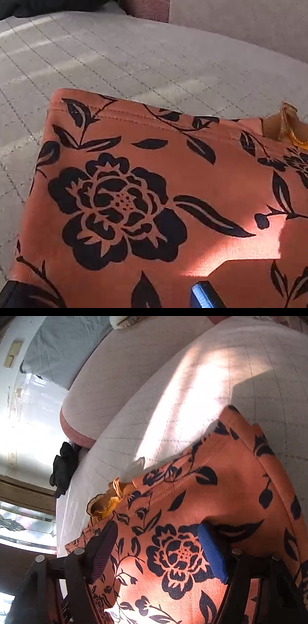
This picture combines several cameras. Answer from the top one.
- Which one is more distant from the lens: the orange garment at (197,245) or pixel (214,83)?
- Pixel (214,83), it's more distant.
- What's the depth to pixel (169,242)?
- Somewhere near 13.6 centimetres.
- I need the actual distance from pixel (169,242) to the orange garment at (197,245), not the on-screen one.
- My estimate is 1.5 centimetres.
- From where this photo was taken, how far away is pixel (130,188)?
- Estimated at 15.5 centimetres.
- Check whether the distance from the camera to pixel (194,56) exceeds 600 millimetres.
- Nope.
